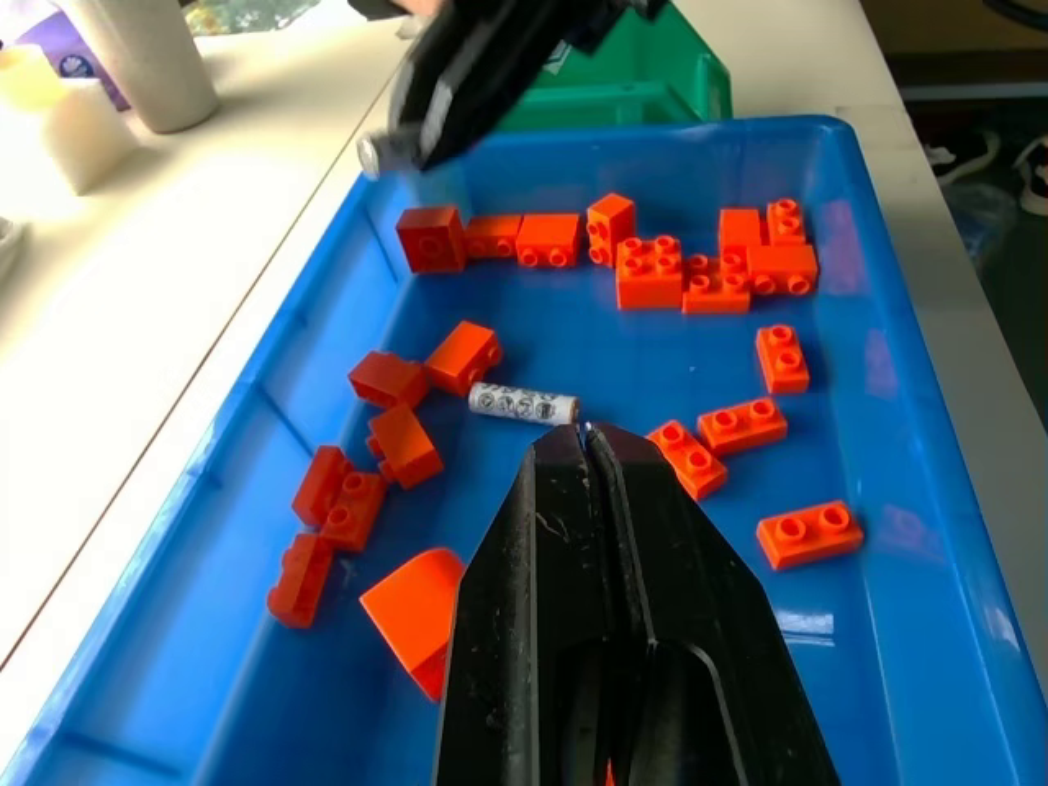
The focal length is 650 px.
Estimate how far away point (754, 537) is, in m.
0.218
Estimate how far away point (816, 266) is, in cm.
27.5
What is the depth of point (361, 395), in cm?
29.0
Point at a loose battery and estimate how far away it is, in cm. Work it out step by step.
Location: (521, 405)
Edges: (468, 396), (578, 413)
Size in pixels = sqrt((578 - 468)**2 + (413 - 396)**2) = 111 px
True size ~ 4.8 cm
Distance from the camera = focal length * true size / size in pixels = 650 * 4.8 / 111 = 28.1 cm
